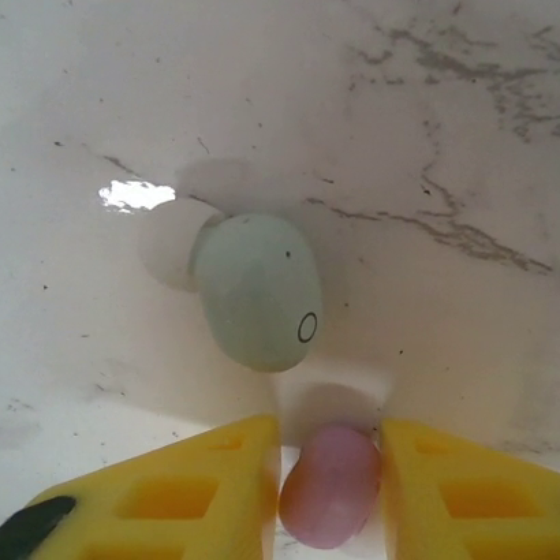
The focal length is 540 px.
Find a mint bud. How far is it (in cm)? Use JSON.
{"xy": [257, 291], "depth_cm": 6.4}
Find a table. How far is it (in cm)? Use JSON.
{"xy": [547, 109], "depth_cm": 6.2}
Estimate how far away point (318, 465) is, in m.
0.086
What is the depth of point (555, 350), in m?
0.078
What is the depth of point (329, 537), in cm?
8.7
